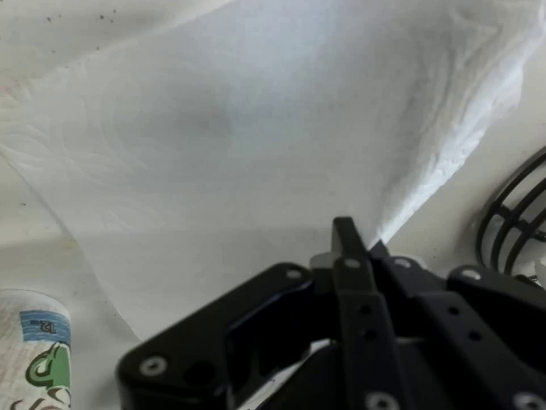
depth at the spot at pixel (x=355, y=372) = 74 millimeters
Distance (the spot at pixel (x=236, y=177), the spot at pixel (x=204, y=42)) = 74 millimeters
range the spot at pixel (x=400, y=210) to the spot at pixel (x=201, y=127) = 104 millimeters
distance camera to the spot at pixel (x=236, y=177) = 230 millimeters
